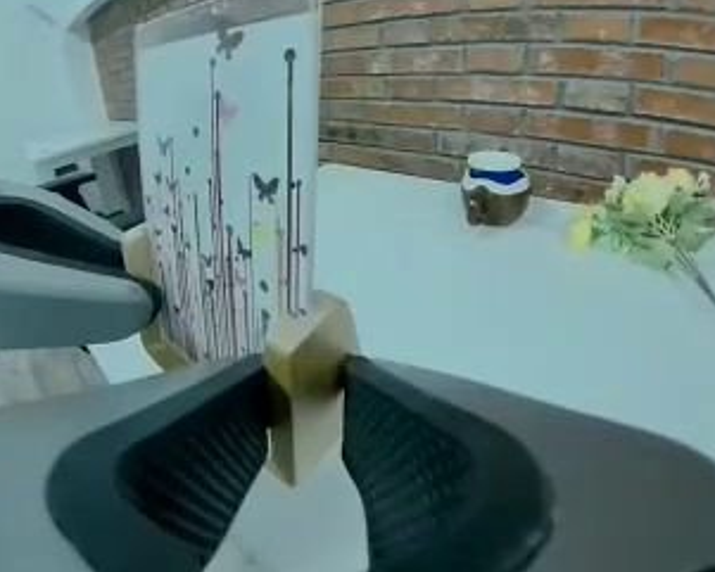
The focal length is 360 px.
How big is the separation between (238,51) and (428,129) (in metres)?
0.725

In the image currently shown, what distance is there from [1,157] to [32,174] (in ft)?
0.769

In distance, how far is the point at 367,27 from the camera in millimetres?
660

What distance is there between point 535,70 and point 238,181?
66.5 centimetres

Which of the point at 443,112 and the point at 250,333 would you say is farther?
the point at 443,112

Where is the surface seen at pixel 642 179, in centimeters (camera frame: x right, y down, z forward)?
(38.2, -11.8, 40.4)

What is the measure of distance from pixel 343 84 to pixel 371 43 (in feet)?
0.433

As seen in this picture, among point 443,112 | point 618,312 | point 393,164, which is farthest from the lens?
point 393,164

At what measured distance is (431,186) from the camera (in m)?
0.638

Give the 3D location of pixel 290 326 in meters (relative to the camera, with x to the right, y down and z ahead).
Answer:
(-0.019, 0.012, 0.105)

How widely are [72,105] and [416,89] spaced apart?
7.877ft

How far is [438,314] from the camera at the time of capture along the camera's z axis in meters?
0.376

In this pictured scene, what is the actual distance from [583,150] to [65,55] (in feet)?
9.137

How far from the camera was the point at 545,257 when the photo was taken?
43.5 centimetres

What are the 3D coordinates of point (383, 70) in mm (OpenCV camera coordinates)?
(68, -473, 700)

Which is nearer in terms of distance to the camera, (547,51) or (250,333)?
(250,333)

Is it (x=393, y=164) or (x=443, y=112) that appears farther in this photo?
(x=393, y=164)

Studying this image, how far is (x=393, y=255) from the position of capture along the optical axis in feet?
1.535

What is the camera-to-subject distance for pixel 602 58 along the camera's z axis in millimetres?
464

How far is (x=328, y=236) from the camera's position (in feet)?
1.692

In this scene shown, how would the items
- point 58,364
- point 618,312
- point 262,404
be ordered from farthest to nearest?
point 58,364
point 618,312
point 262,404

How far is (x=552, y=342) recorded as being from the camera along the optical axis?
0.329 meters

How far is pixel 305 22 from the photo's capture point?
70 millimetres
